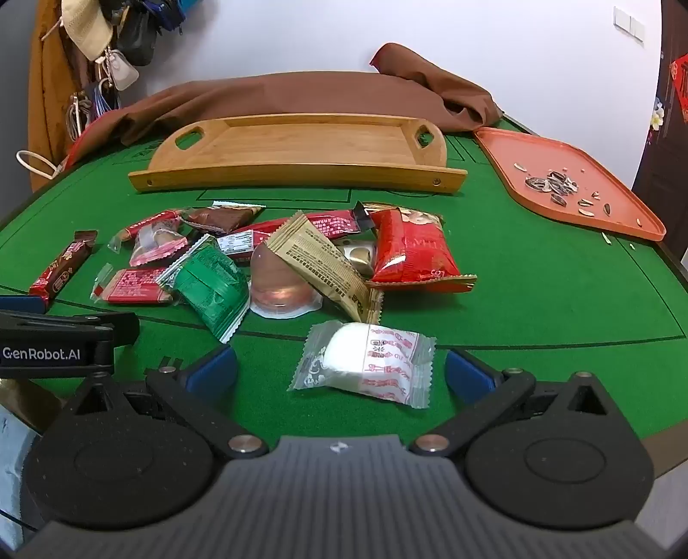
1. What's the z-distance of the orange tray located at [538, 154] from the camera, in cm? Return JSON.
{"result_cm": 45.6}
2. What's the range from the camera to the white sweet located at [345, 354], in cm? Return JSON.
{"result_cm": 14.0}
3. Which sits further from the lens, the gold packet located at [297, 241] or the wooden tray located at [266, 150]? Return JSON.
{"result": "wooden tray"}
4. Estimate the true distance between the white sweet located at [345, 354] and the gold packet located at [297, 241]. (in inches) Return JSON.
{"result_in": 2.8}
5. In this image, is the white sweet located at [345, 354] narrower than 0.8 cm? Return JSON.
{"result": false}
